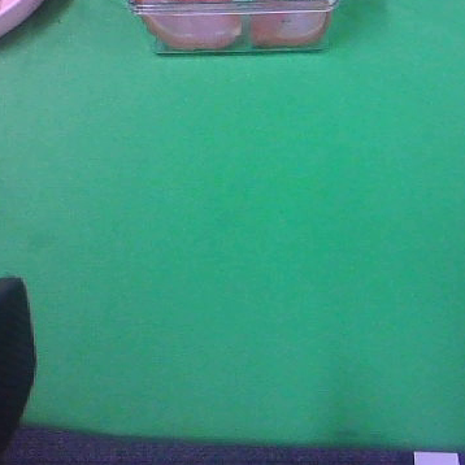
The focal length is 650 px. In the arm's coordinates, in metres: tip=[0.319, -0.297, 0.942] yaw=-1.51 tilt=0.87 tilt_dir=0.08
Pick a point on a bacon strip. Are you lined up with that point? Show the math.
Bacon strip: at (187, 31)
Going straight down, the gripper lands at: (253, 428)
Error right in the picture ≈ -0.042 m
Error up in the picture ≈ 0.235 m
Picture right, in the arm's axes = (cos(yaw), sin(yaw)) = (cos(-1.51), sin(-1.51)) = (0.061, -0.998)
Picture up, in the arm's axes = (-sin(yaw), cos(yaw)) = (0.998, 0.061)
Move = error right × picture right + error up × picture up = -0.042 × (0.061, -0.998) + 0.235 × (0.998, 0.061) = (0.232, 0.056) m
New position = tip + move = (0.319, -0.297) + (0.232, 0.056) = (0.551, -0.241) m
Distance to move = √(0.232² + 0.056²) = 0.239 m
Lined up (within 0.02 m)? 0.239 ≥ 0.02, so no
